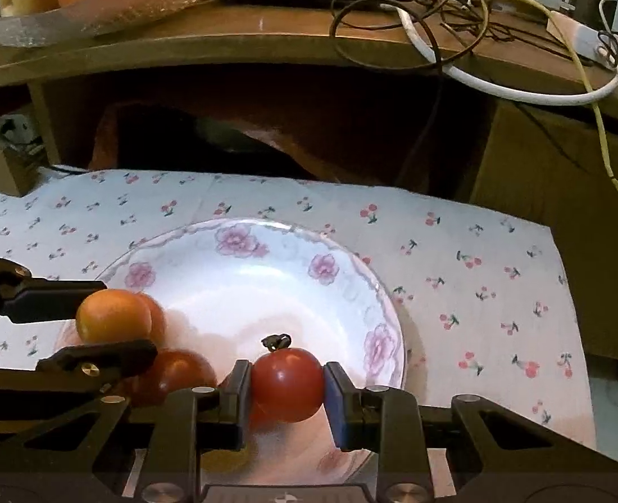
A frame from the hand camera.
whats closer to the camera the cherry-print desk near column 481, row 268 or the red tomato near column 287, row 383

the red tomato

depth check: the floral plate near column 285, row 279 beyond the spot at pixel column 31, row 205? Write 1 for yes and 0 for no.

0

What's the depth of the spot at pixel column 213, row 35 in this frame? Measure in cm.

25.5 cm

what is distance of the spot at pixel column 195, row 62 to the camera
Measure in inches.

10.6 in

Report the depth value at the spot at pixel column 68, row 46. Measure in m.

0.267 m

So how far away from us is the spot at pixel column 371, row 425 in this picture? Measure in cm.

9.7 cm

